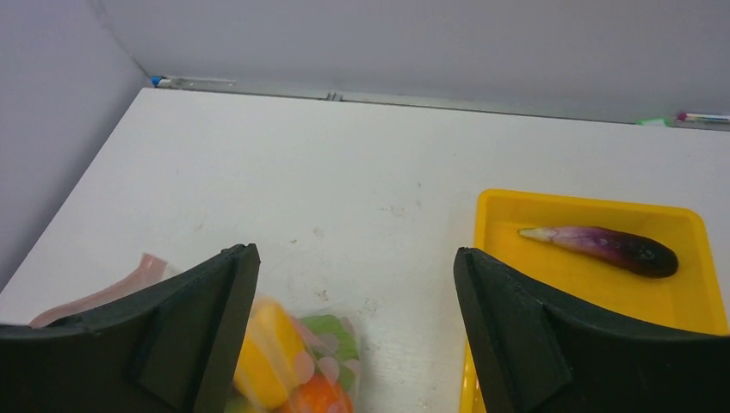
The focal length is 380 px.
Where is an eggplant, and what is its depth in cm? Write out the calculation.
Location: (603, 248)
Edges: (595, 259), (605, 228)
Size in the image = sqrt((605 - 595)^2 + (259 - 228)^2) = 33 px
Physical size ≈ 4.0 cm
Depth = focal length * physical size / size in the image = 380 * 4.0 / 33 = 46.1 cm
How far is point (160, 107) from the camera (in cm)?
75.2
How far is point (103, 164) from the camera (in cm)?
69.2
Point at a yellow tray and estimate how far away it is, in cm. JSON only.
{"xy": [689, 301], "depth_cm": 40.8}
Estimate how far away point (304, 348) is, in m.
0.331
